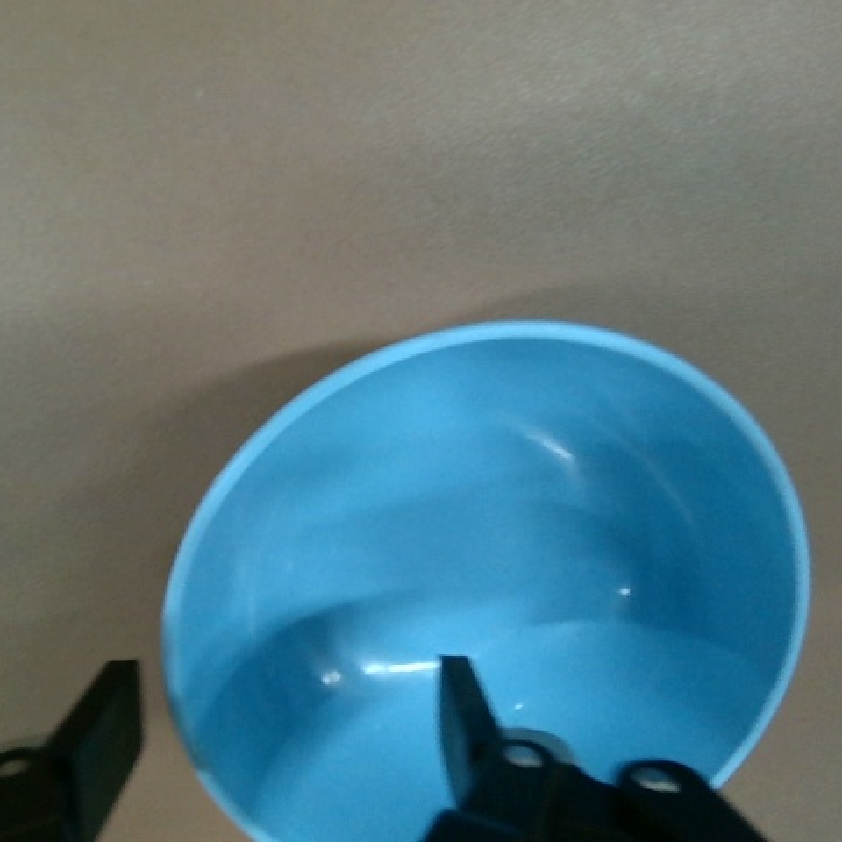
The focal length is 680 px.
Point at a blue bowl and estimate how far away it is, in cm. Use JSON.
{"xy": [537, 527], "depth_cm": 18.0}
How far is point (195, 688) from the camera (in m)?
0.142
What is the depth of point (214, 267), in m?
0.164
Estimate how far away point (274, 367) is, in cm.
17.2
